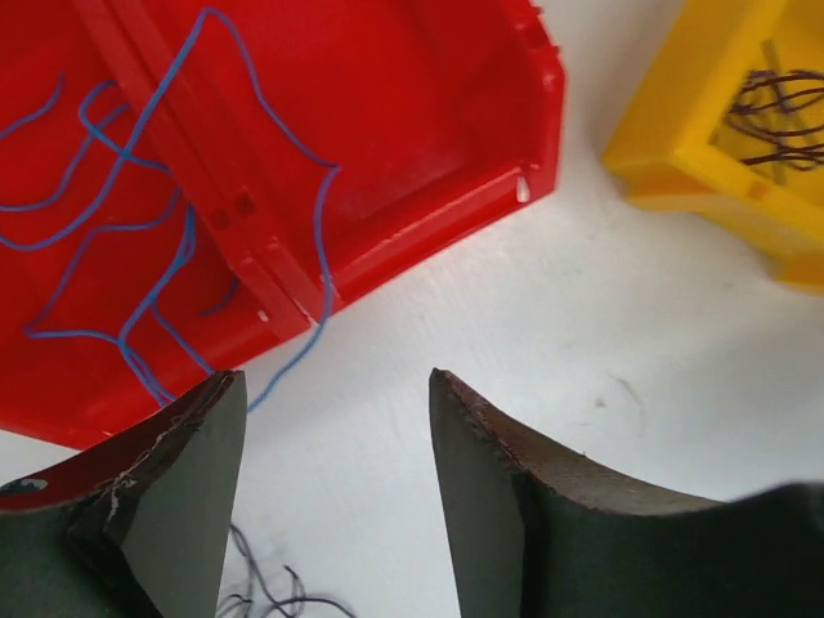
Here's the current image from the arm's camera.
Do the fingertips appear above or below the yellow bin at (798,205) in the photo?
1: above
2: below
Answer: 2: below
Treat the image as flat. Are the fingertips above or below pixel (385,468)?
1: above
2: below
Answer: 1: above
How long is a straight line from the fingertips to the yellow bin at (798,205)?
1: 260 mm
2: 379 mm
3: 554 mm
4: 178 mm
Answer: 4: 178 mm
